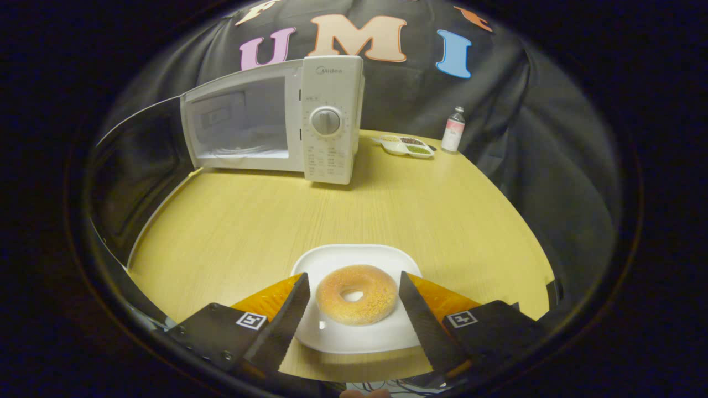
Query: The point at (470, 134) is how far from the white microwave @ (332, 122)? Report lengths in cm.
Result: approx. 73.6 cm
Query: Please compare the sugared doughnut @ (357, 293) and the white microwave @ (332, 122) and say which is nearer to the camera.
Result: the sugared doughnut
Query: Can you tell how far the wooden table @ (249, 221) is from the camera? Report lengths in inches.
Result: approx. 9.5 in
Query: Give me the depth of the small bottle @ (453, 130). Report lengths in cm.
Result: approx. 50.3 cm
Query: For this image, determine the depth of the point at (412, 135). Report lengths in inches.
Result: approx. 26.6 in
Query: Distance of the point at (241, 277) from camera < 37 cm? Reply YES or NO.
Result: YES
